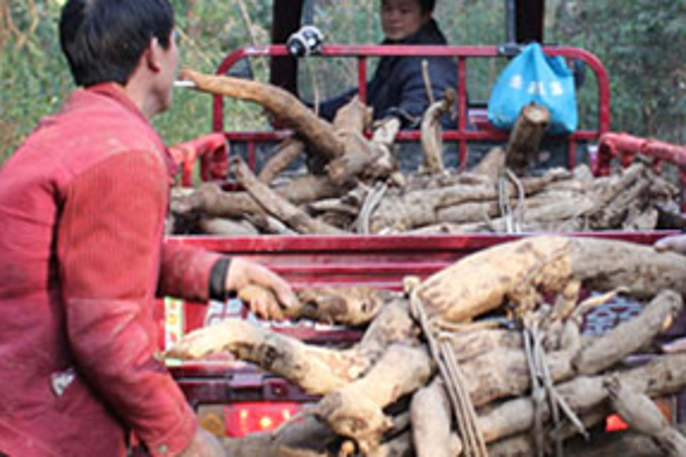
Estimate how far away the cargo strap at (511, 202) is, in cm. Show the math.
Edges: (508, 169), (509, 235)
Real size ~ 24.1 cm
Size in pixels = sqrt((509 - 508)**2 + (235 - 169)**2) = 66 px
Focal length ~ 1450 px
Distance from the camera = focal length * real size / size in pixels = 1450 * 24.1 / 66 = 529.5 cm
